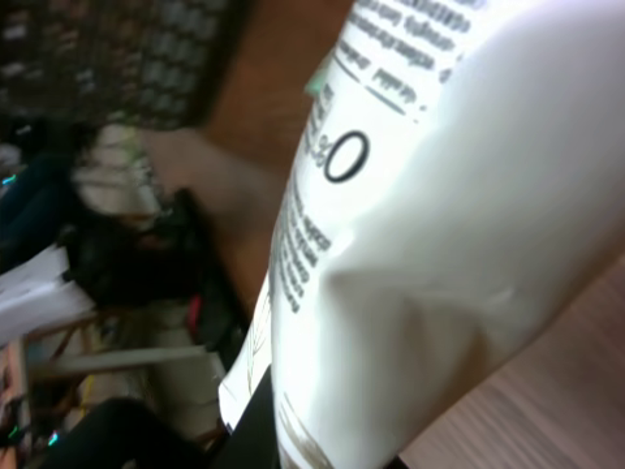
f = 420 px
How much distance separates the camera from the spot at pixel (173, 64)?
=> Its depth is about 53 centimeters.
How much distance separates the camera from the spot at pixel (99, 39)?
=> Its depth is about 47 centimeters.
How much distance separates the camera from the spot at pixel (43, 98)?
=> Its depth is about 48 centimeters.
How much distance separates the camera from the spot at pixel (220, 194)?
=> Its depth is about 57 centimeters.
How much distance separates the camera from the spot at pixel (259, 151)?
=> Its depth is about 51 centimeters.
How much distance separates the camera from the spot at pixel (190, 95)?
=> Its depth is about 57 centimeters.
